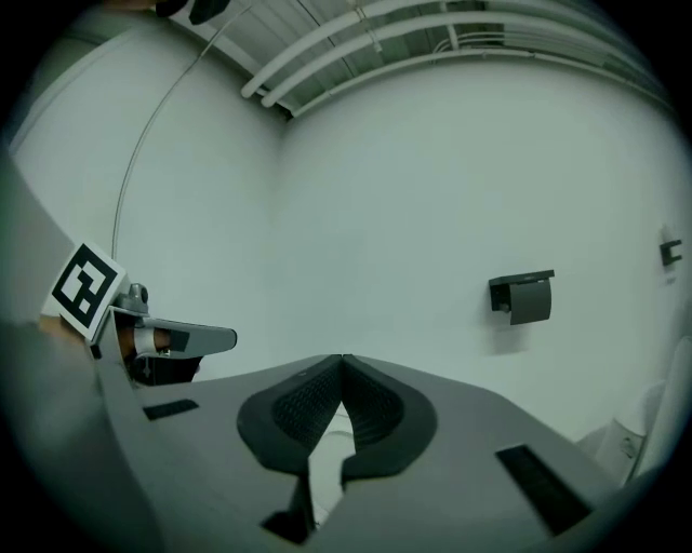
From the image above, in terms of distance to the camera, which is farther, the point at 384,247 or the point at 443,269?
the point at 384,247

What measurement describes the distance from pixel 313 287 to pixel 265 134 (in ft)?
4.374

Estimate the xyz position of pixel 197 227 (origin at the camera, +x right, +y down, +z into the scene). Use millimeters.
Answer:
(-718, -221, 621)

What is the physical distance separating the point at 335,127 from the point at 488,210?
3.381ft

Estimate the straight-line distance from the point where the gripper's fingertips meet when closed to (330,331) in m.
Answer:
0.638

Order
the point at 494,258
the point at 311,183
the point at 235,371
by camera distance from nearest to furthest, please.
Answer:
the point at 494,258 → the point at 235,371 → the point at 311,183

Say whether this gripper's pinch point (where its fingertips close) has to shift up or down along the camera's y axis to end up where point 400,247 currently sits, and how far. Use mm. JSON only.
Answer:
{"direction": "up", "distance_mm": 149}

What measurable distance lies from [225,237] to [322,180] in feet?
2.029

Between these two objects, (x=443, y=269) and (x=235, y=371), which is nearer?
(x=443, y=269)

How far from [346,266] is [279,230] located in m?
0.545

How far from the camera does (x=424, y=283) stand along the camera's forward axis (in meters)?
0.550

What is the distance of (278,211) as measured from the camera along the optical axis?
1007 mm

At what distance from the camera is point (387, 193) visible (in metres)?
0.659

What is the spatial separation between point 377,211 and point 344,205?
179 millimetres

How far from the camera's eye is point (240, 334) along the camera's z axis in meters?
0.754

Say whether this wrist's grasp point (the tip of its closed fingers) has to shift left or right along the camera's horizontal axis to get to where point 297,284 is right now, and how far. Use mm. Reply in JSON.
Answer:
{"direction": "left", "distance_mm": 239}

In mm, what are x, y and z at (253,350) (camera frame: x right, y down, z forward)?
(-512, 435, 796)

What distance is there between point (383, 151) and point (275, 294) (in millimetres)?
967

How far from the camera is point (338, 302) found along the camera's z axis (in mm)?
704

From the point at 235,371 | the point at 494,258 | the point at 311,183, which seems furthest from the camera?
the point at 311,183

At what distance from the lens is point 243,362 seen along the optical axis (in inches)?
28.73

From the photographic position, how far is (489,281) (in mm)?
440

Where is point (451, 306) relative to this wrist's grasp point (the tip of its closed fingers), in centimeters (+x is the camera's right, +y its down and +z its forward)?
(36.9, 6.1, 38.9)

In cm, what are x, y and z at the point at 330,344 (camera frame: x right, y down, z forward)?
(-6.7, 32.0, 69.8)

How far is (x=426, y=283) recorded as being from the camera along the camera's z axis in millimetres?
547

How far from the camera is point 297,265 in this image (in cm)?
84.9

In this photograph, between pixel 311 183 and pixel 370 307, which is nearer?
pixel 370 307
